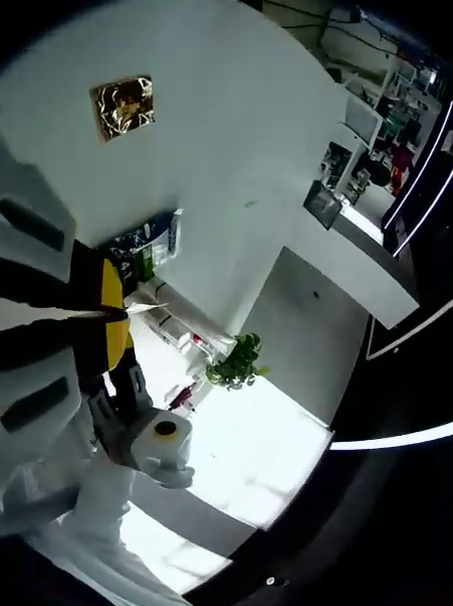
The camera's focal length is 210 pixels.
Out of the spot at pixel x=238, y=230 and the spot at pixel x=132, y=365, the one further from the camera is the spot at pixel x=238, y=230.
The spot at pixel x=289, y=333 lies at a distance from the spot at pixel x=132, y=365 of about 3.06 meters.
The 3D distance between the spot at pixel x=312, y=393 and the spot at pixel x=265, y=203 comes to 2.86 meters.
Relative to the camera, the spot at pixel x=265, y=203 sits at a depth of 0.56 meters.
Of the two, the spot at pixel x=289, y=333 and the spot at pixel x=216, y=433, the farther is the spot at pixel x=289, y=333.
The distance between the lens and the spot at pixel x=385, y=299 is 2.46 meters.
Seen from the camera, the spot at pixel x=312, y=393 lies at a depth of 2.67 meters.
